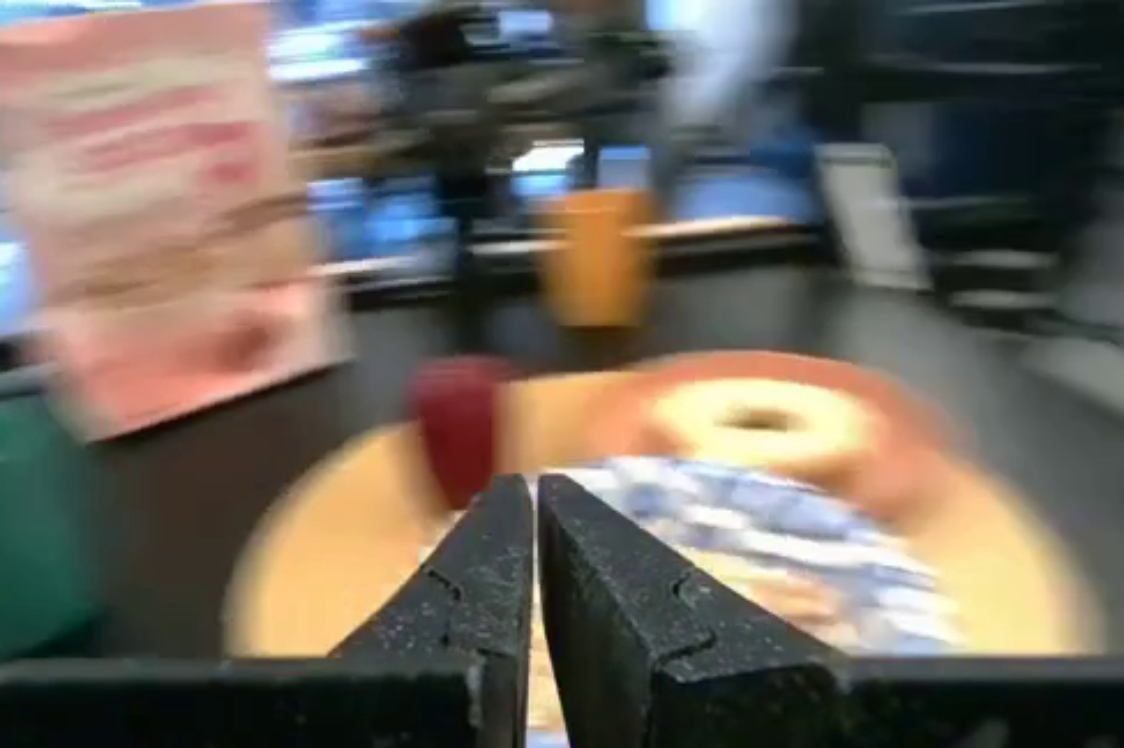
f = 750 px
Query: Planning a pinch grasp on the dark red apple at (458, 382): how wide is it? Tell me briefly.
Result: The dark red apple at (458, 382) is roughly 4.1cm across.
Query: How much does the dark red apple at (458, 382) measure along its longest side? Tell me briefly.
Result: The estimate for the length of the dark red apple at (458, 382) is 7.3cm.
